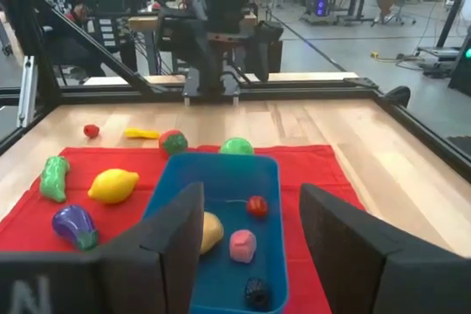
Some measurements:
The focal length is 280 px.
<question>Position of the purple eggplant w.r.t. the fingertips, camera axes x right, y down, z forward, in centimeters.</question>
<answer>(-17.4, 5.3, 19.2)</answer>
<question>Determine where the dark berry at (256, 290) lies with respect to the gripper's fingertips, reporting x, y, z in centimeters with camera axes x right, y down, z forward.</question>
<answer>(1.7, 9.9, 13.5)</answer>
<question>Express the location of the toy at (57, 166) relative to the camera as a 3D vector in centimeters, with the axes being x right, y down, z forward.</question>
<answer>(-23.3, 1.4, 38.8)</answer>
